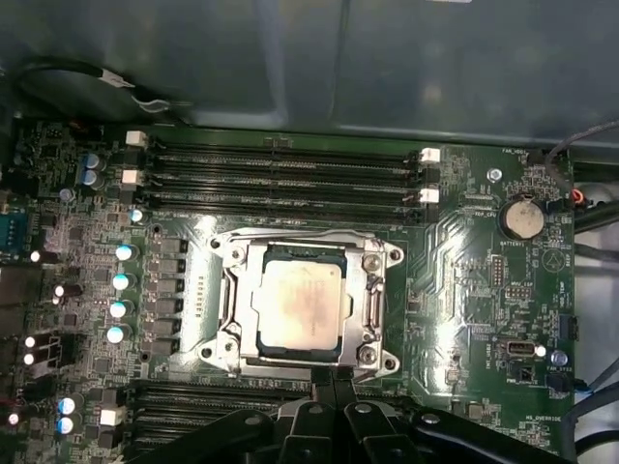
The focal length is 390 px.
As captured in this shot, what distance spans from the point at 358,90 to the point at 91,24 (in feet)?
0.333

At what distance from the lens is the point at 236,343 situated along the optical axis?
0.627 feet

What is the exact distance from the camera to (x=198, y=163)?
0.202 metres

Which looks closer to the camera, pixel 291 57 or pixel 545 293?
pixel 291 57

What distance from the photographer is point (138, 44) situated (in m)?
0.142

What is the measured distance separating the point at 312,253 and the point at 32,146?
0.162m

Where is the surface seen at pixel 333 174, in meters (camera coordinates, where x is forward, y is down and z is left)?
(0.203, -0.033, -0.014)

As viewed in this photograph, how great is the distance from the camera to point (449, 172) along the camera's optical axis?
0.205m

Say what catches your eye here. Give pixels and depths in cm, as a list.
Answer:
- cpu cover [372,299]: 19.2 cm
- green circuit board [463,262]: 20.1 cm

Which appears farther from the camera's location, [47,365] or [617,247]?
[617,247]

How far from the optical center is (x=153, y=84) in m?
0.174

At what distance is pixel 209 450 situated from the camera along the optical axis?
0.093m

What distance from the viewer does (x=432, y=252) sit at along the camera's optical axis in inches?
7.92

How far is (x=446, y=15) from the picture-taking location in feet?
0.368

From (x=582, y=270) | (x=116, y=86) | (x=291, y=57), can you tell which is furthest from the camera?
(x=582, y=270)

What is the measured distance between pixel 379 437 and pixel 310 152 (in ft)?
0.477

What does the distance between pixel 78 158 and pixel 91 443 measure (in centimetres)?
14.8

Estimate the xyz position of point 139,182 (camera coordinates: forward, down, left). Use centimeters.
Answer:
(18.7, -2.7, 8.2)
